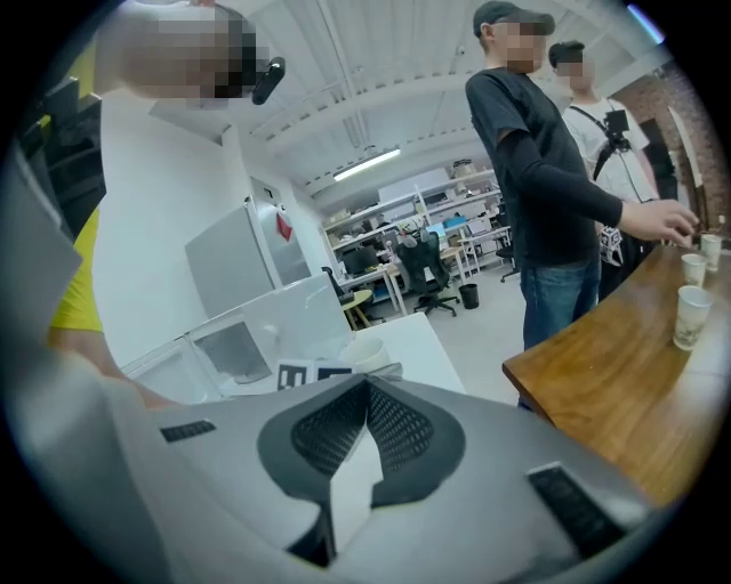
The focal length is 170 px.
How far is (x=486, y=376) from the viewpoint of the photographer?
3.567 ft

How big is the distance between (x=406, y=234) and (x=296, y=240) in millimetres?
1138

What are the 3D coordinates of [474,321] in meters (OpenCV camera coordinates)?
(1.255, 0.382, 1.787)

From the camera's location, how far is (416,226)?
1753 mm

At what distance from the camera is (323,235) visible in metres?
3.418

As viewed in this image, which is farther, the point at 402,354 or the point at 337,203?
the point at 337,203

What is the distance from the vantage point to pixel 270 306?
11.26 inches

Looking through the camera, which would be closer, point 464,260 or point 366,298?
point 366,298

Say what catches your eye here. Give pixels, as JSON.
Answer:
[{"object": "cup", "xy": [362, 351]}, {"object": "microwave", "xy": [246, 331]}]

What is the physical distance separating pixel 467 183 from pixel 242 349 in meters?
4.396

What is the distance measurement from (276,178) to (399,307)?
271.3 centimetres

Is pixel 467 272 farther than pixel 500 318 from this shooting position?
Yes

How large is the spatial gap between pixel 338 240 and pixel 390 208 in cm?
130.5

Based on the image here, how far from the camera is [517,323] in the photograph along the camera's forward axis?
141.8 centimetres

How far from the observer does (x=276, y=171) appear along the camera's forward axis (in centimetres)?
183.1

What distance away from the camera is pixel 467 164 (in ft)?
8.890

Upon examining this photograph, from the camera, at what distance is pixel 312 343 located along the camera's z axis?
36.0cm

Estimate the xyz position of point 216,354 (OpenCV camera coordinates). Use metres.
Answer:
(-0.444, 0.197, 0.399)
